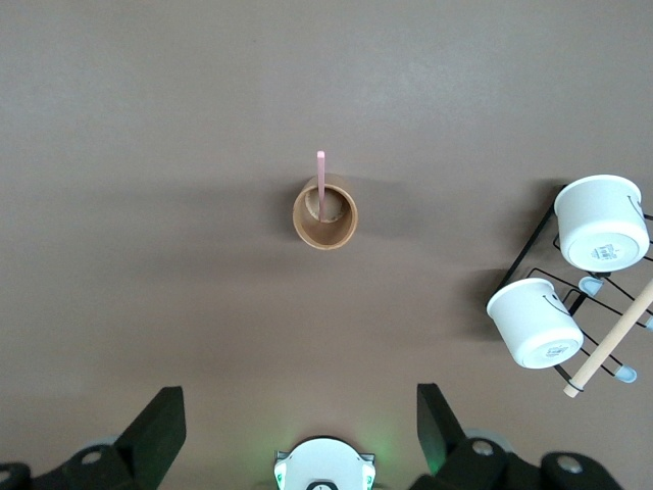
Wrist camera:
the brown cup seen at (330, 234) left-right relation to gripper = right
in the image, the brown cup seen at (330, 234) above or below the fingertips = above
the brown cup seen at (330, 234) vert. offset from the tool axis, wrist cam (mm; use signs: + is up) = +33
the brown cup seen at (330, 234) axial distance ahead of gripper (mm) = 381
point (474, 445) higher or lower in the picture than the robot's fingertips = lower
